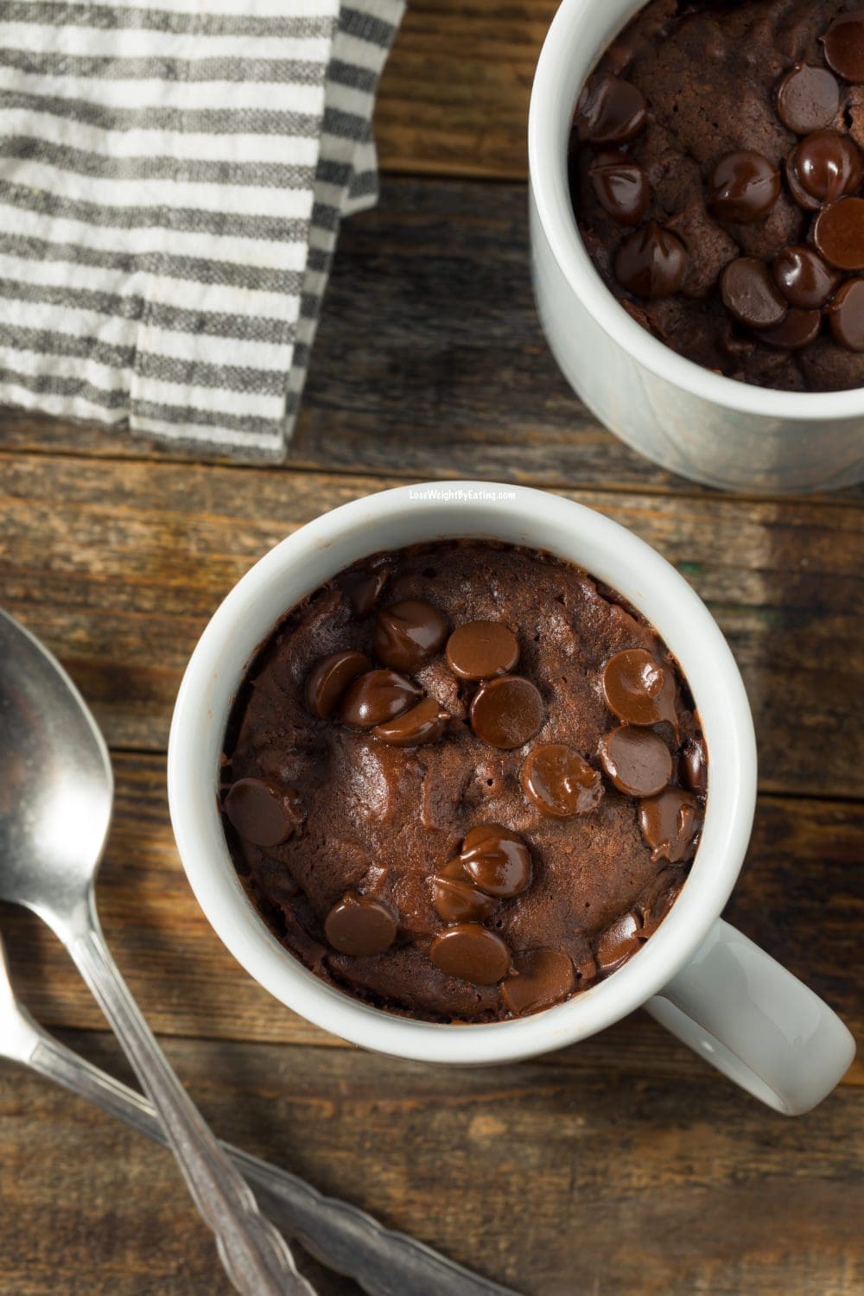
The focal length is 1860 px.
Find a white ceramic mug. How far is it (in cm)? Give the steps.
Location: (687, 938)
Opposite edges: (246, 575), (837, 1078)
Size in pixels = sqrt((837 - 246)^2 + (1078 - 575)^2) = 776 px
Physical size: about 11.5 cm
Depth = focal length * physical size / size in pixels = 1860 * 11.5 / 776 = 27.6 cm
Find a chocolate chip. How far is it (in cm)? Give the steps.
Location: (378, 699)
Opposite edges: (339, 712), (415, 684)
Size in pixels = sqrt((415 - 339)^2 + (712 - 684)^2) = 81 px
Physical size: about 1.2 cm
Depth = focal length * physical size / size in pixels = 1860 * 1.2 / 81 = 27.6 cm
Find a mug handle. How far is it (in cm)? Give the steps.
Location: (754, 1023)
Opposite edges: (684, 966), (835, 1085)
Size in pixels = sqrt((835 - 684)^2 + (1085 - 966)^2) = 192 px
Physical size: about 2.9 cm
Depth = focal length * physical size / size in pixels = 1860 * 2.9 / 192 = 28.1 cm
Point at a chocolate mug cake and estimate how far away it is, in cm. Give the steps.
Location: (462, 782)
Opposite edges: (222, 805), (703, 754)
Size in pixels = sqrt((703 - 222)^2 + (805 - 754)^2) = 484 px
Physical size: about 7.3 cm
Depth = focal length * physical size / size in pixels = 1860 * 7.3 / 484 = 28.1 cm
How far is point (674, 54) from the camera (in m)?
0.296
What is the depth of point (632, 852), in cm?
28.1
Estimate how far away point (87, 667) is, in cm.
34.7
